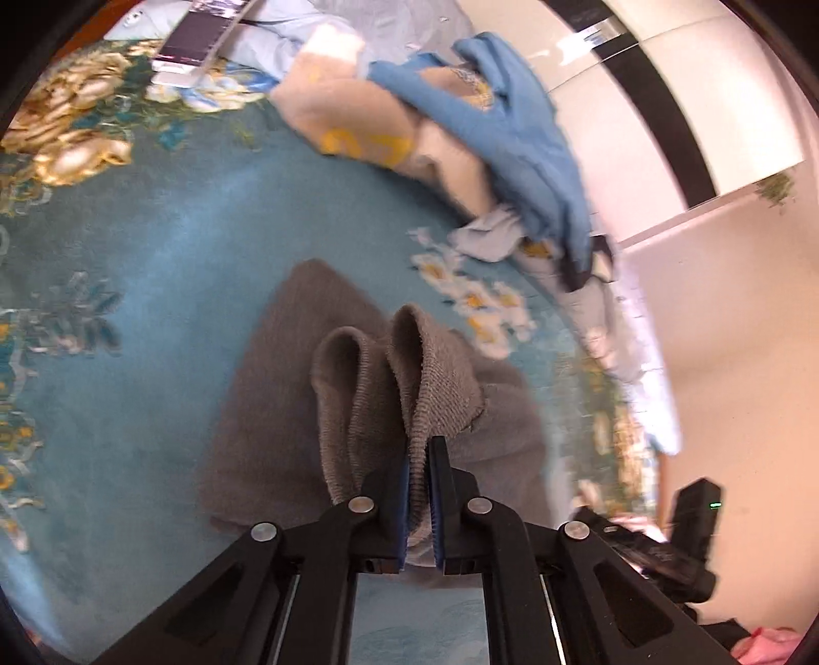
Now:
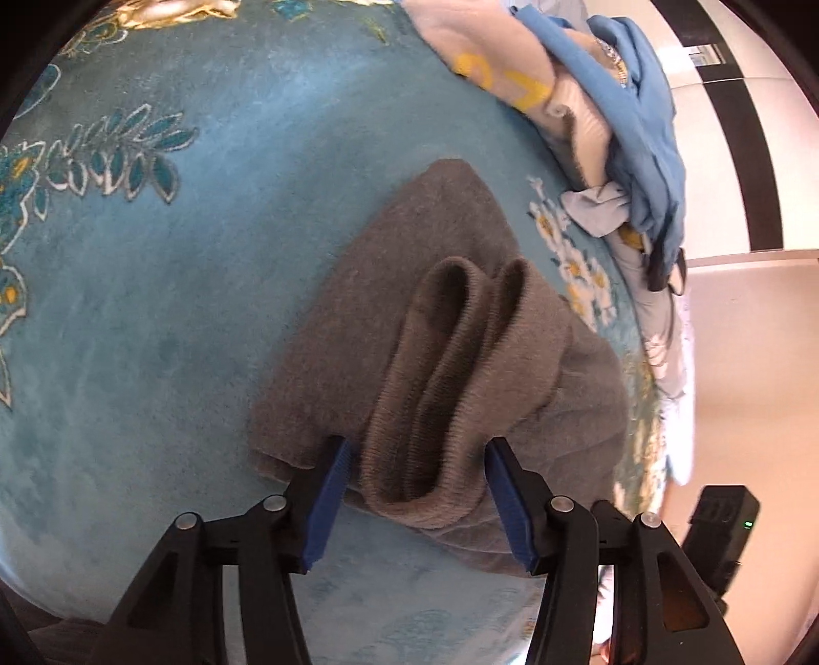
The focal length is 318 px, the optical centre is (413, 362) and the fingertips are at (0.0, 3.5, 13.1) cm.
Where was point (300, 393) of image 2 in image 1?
[231, 470]
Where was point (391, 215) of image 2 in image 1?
[265, 327]
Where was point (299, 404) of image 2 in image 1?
[232, 477]
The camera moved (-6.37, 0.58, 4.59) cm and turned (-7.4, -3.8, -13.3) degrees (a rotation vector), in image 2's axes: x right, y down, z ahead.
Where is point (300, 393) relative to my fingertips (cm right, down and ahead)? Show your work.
Match in image 1: (231, 470)
Lens distortion: too large to triangulate
Estimated depth: about 12.1 cm
Right of the camera: about -4.5 cm
Down from the camera: about 1.2 cm
Offset = (right, down, depth) - fingertips = (-4.5, 1.2, 12.1) - (0.0, 3.5, 13.1) = (-4.5, -2.3, -1.0) cm
Would closing now pinch that exact spot? no
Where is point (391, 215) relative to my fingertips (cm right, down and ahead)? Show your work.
Match in image 1: (265, 327)
Lens distortion: too large to triangulate
Estimated depth: about 15.0 cm
Right of the camera: about -1.1 cm
Down from the camera: about -7.6 cm
Offset = (right, down, depth) - fingertips = (-1.1, -7.6, 15.0) - (0.0, 3.5, 13.1) = (-1.1, -11.1, 1.9) cm
Would closing now pinch that exact spot? no
